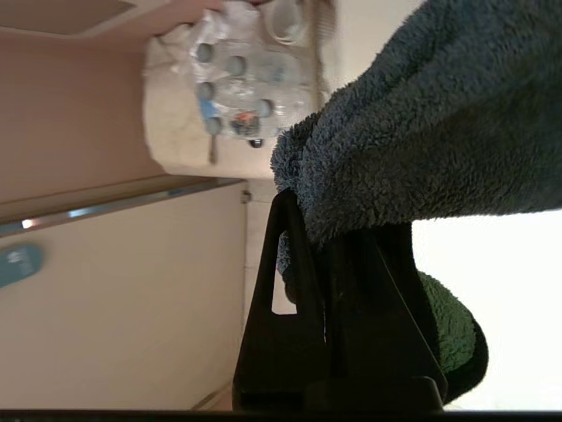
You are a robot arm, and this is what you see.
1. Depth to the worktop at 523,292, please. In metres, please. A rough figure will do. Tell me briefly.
Measured from the camera, the worktop at 523,292 is 0.30 m away.
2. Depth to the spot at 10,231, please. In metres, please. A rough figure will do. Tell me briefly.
Measured from the camera, the spot at 10,231 is 0.79 m away.
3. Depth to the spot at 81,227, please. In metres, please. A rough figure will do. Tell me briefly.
Measured from the camera, the spot at 81,227 is 0.90 m away.
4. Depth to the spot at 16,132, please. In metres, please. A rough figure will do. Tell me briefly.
Measured from the camera, the spot at 16,132 is 0.81 m away.
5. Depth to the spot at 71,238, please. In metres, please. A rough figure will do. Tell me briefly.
Measured from the camera, the spot at 71,238 is 0.88 m away.
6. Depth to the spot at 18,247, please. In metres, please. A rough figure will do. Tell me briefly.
Measured from the camera, the spot at 18,247 is 0.79 m away.
